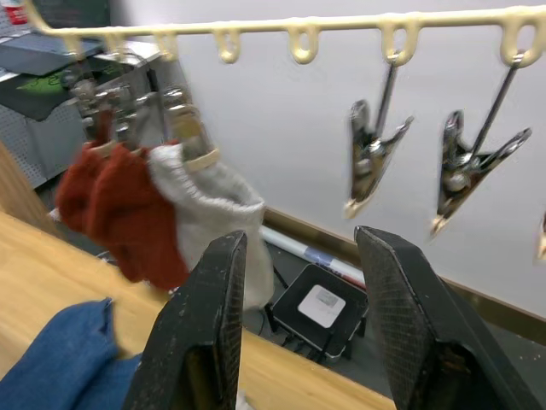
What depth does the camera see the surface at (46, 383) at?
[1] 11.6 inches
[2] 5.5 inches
[1] 11.6 inches
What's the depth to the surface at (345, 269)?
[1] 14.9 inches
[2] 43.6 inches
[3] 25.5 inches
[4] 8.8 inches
[2] 43.6 inches
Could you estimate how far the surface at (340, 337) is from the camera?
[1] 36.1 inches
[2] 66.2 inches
[1] 36.1 inches
